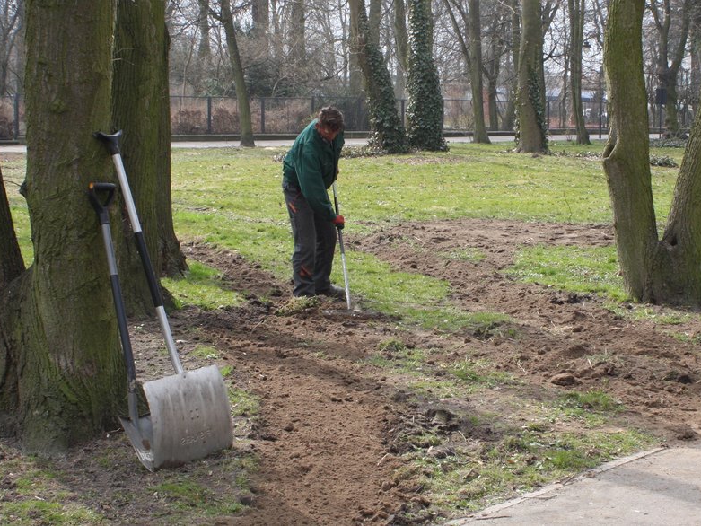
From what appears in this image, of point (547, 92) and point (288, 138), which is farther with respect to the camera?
point (547, 92)

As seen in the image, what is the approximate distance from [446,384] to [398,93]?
56.7 metres

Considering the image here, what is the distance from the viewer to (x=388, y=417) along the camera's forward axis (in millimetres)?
5711

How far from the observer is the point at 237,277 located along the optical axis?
1027 cm

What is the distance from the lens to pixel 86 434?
16.7ft

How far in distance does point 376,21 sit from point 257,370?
107 feet

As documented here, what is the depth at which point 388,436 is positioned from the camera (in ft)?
17.9

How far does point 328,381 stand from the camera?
6.47 meters

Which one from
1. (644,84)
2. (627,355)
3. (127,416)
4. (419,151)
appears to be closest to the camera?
(127,416)

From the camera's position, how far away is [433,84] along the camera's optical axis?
28.2 metres

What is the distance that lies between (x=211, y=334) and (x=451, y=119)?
143 ft

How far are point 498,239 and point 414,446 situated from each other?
7.76m

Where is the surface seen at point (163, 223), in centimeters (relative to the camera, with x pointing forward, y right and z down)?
(951, -199, -42)

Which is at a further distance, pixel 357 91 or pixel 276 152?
pixel 357 91

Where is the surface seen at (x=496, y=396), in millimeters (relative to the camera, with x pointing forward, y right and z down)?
(6210, 1015, 925)

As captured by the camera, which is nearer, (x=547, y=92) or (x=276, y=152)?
(x=276, y=152)

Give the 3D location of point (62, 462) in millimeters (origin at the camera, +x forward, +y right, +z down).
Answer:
(4862, -1575, 1092)

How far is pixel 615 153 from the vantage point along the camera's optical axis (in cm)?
884

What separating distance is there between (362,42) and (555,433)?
21.2 meters

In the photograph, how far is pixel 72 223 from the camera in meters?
4.91

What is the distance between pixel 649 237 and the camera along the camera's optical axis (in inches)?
347

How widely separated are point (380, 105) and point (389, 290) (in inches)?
675

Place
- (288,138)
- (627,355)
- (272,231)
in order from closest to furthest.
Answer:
(627,355) < (272,231) < (288,138)
